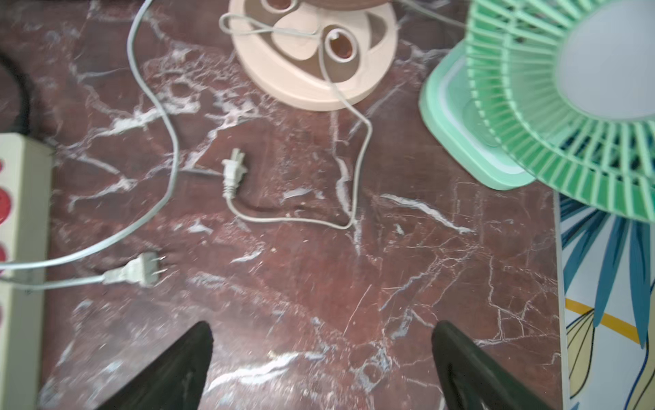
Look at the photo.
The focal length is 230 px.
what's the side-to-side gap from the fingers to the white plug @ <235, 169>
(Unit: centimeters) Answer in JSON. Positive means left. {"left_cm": 9.6}
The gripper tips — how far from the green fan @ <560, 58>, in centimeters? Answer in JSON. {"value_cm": 20.5}
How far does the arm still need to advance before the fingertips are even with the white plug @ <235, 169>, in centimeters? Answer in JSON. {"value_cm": 17.3}
